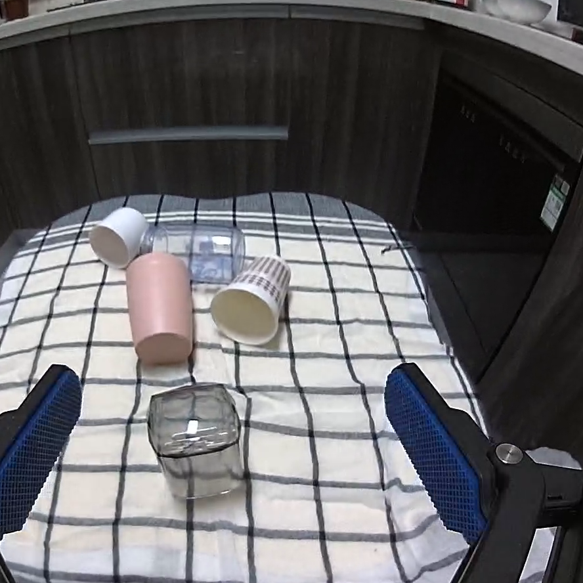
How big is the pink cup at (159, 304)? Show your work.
Actual size ≈ 12.3 cm
Edges: (155, 252), (165, 363)
Size in the image = √((165 - 155)² + (363 - 252)²) = 111 px
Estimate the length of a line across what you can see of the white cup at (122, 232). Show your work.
Actual size ≈ 8.7 cm
Edges: (99, 258), (141, 213)
Size in the image = √((141 - 99)² + (258 - 213)²) = 62 px
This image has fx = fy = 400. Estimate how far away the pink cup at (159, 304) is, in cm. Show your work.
Distance = focal length × actual size / size in the image = 400 × 12.3 / 111 = 44.3 cm
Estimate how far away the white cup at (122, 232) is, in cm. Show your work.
Distance = focal length × actual size / size in the image = 400 × 8.7 / 62 = 56.1 cm
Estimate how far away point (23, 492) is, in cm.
7.3
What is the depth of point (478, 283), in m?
0.776
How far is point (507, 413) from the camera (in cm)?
60.2
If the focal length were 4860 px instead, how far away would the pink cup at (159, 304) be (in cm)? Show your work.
Distance = focal length × actual size / size in the image = 4860 × 12.3 / 111 = 538.5 cm
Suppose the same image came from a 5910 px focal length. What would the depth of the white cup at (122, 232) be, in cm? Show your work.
Distance = focal length × actual size / size in the image = 5910 × 8.7 / 62 = 829.3 cm
